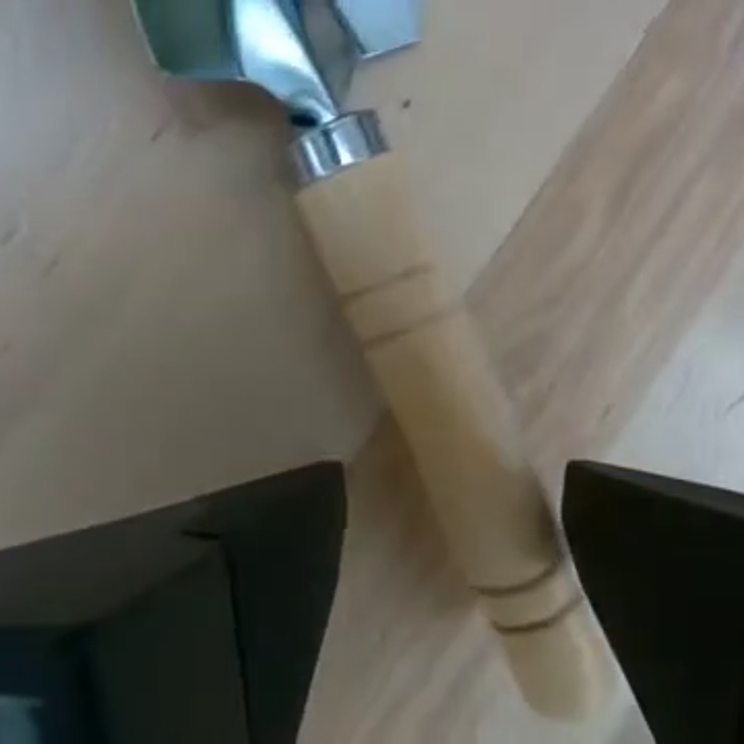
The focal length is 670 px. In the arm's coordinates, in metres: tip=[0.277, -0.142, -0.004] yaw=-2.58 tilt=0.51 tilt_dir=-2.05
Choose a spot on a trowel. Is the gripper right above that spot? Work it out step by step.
Trowel: at (288, 44)
Where the gripper would land: (457, 495)
Offset right in the picture ≈ -0.027 m
Offset up in the picture ≈ 0.066 m
Picture right, in the arm's axes = (cos(yaw), sin(yaw)) = (cos(-2.58), sin(-2.58)) = (-0.846, -0.533)
Picture up, in the arm's axes = (-sin(yaw), cos(yaw)) = (0.533, -0.846)
Move = offset right · picture right + offset up · picture up = -0.027 · (-0.846, -0.533) + 0.066 · (0.533, -0.846) = (0.058, -0.041) m
Target = tip + move = (0.277, -0.142) + (0.058, -0.041) = (0.335, -0.183) m
Length of the move = √(0.058² + (-0.041)²) = 0.071 m
Lined up (within 0.02 m)? 0.071 ≥ 0.02, so no
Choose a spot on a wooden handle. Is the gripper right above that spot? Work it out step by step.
Wooden handle: at (424, 350)
Where the gripper would land: (457, 495)
Offset right in the picture ≈ -0.007 m
Offset up in the picture ≈ 0.025 m
Picture right, in the arm's axes = (cos(yaw), sin(yaw)) = (cos(-2.58), sin(-2.58)) = (-0.846, -0.533)
Picture up, in the arm's axes = (-sin(yaw), cos(yaw)) = (0.533, -0.846)
Move = offset right · picture right + offset up · picture up = -0.007 · (-0.846, -0.533) + 0.025 · (0.533, -0.846) = (0.019, -0.017) m
Target = tip + move = (0.277, -0.142) + (0.019, -0.017) = (0.296, -0.159) m
Length of the move = √(0.019² + (-0.017)²) = 0.025 m
Lined up (within 0.02 m)? 0.025 ≥ 0.02, so no
